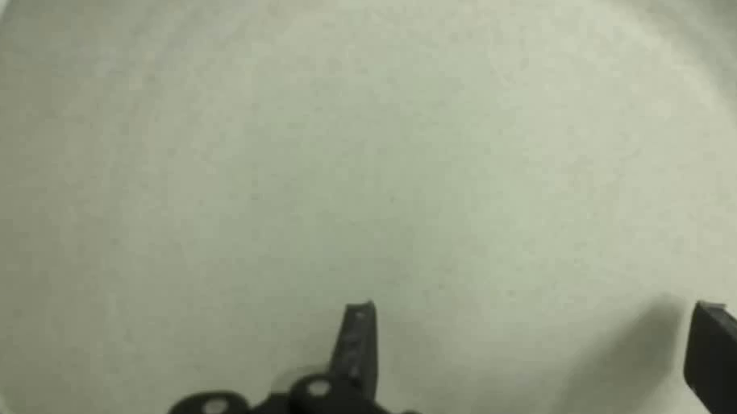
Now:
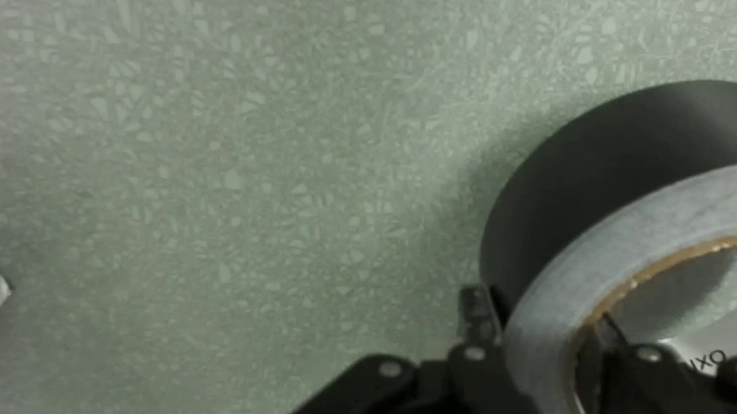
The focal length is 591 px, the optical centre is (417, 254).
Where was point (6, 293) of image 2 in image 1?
out of view
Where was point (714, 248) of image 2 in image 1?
out of view
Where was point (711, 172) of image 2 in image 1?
out of view
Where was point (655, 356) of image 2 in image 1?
on the gripper
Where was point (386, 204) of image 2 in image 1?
out of view
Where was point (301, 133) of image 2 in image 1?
out of view
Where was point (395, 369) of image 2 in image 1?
on the gripper
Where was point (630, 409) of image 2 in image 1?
on the gripper
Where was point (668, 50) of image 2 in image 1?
out of view
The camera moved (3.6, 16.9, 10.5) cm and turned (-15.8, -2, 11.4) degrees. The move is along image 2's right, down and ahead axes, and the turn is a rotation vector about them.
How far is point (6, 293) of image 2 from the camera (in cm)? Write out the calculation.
Match in image 1: out of view, so can't triangulate
Estimated depth ≈ 23.0 cm
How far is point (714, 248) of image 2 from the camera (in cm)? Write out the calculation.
Match in image 1: out of view, so can't triangulate
Estimated depth ≈ 13.4 cm
